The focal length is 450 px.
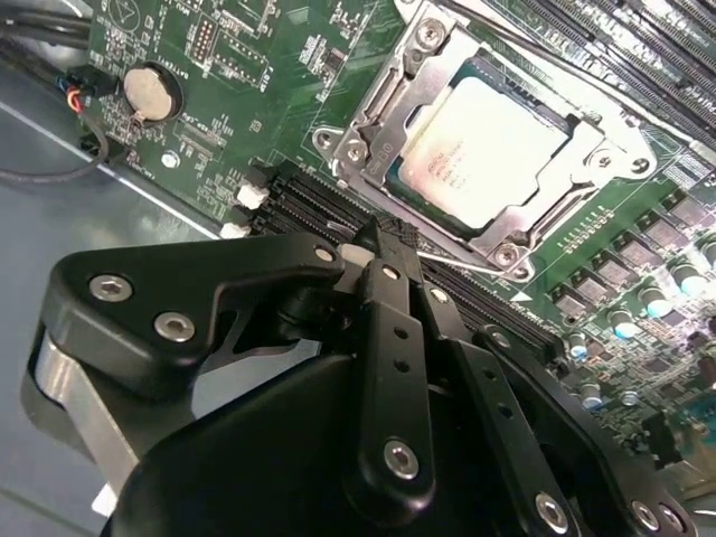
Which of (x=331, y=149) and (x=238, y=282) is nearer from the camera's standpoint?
(x=238, y=282)

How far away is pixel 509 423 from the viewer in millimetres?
80

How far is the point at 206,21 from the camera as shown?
15.3 cm

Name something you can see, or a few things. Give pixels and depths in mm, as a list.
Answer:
- cpu (483, 144): 147 mm

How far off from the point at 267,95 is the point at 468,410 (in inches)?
5.16

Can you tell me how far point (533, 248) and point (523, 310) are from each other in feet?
0.109

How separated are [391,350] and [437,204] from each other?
0.090 metres

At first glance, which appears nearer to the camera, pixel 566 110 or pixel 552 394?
pixel 552 394

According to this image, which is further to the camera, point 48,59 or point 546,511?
point 48,59

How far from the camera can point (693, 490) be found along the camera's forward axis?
0.608ft

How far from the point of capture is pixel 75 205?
17.1cm

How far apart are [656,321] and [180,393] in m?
0.183

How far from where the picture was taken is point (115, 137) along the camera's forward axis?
0.188 meters

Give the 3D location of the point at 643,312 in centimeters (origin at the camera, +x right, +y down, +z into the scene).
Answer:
(11.5, 1.8, 17.6)

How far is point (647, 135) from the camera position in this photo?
0.141 m

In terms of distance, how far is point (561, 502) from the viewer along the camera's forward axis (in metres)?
0.067

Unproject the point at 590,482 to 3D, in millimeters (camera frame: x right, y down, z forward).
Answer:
(46, 42, 86)

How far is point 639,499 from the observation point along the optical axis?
80 mm
